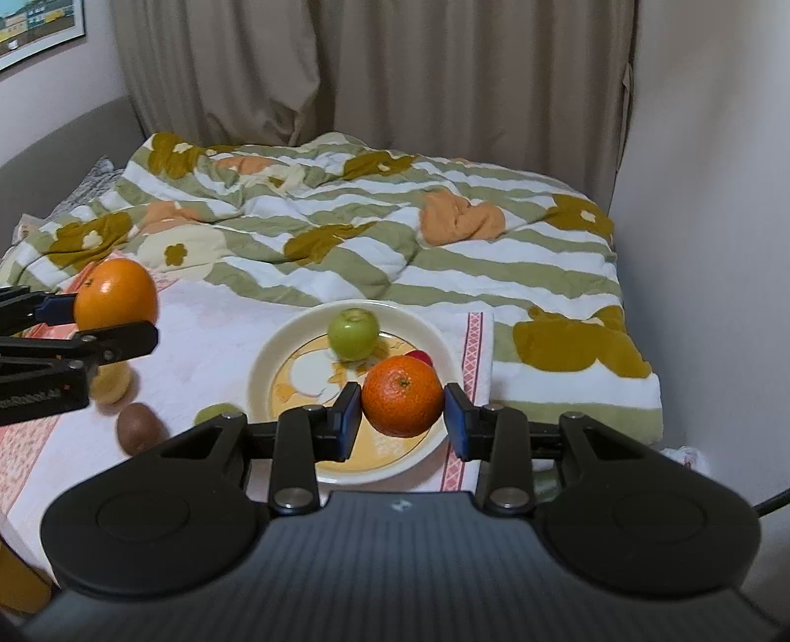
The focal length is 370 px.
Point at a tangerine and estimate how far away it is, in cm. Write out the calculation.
Pixel: (403, 396)
Edges: (391, 356), (413, 437)
Size in pixels = sqrt((413 - 391)^2 + (437 - 356)^2) = 84 px
Physical size: about 3.2 cm
Depth = focal length * physical size / size in pixels = 370 * 3.2 / 84 = 14.1 cm
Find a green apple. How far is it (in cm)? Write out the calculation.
Pixel: (353, 333)
Edges: (353, 307), (353, 363)
Size in pixels = 363 - 307 = 56 px
Physical size: about 5.4 cm
Depth = focal length * physical size / size in pixels = 370 * 5.4 / 56 = 35.7 cm
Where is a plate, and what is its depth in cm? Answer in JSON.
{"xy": [277, 356], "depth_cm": 36.0}
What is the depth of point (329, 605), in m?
0.034
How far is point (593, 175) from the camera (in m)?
1.194
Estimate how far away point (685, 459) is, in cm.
48.6
